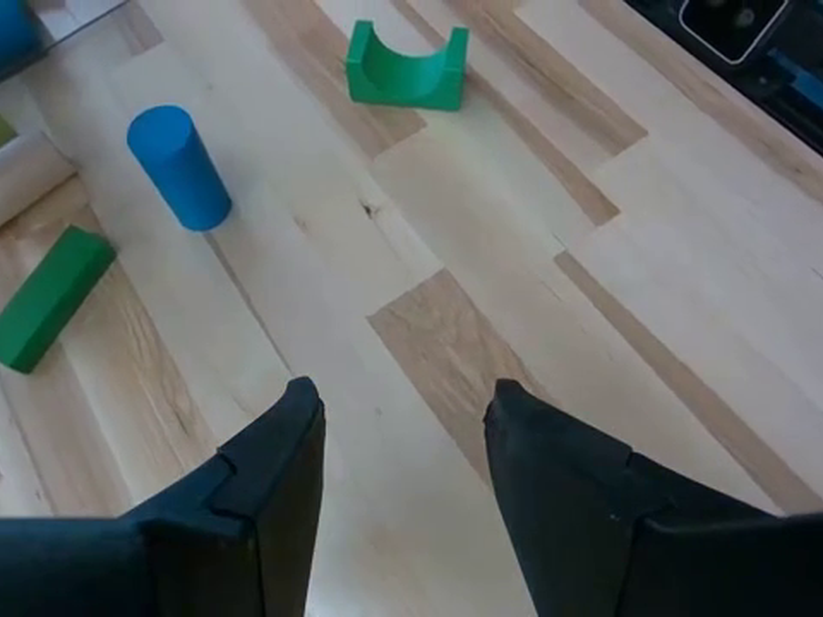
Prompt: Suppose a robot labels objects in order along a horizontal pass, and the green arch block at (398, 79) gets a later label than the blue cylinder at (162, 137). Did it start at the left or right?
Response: left

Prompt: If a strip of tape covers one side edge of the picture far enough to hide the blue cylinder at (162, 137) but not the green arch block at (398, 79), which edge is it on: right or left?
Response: left

